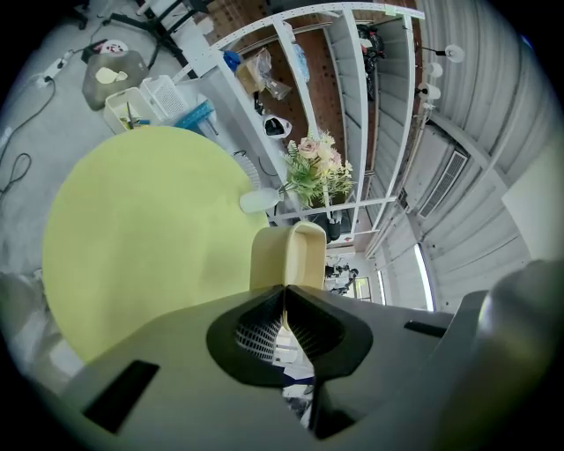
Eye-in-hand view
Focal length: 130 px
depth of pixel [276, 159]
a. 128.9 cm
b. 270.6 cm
a
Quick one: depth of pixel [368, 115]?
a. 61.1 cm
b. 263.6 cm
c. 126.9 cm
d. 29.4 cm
c
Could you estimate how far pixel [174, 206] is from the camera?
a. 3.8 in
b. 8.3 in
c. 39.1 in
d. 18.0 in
b
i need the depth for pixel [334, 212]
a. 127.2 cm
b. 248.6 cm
b
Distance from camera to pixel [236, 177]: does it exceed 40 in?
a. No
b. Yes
a
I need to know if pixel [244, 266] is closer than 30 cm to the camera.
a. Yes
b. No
b
